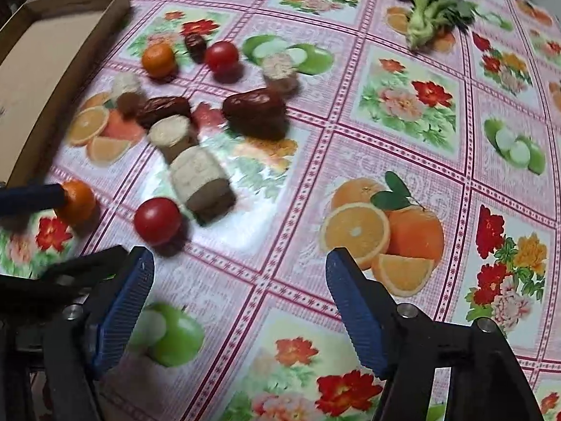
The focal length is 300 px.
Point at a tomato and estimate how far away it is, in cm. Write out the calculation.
Location: (157, 219)
Opposite edges: (142, 203), (173, 236)
Size in the image = sqrt((173 - 142)^2 + (236 - 203)^2) = 45 px
Actual size: about 2.9 cm
Depth = focal length * actual size / size in the image = 300 * 2.9 / 45 = 19.3 cm
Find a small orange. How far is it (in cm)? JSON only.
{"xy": [159, 63], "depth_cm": 25.1}
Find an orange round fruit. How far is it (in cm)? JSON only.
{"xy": [416, 228], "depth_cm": 17.8}
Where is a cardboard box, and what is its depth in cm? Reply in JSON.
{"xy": [3, 116], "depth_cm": 27.0}
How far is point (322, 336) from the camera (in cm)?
15.8
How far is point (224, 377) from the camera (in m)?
0.153
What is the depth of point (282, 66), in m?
0.226
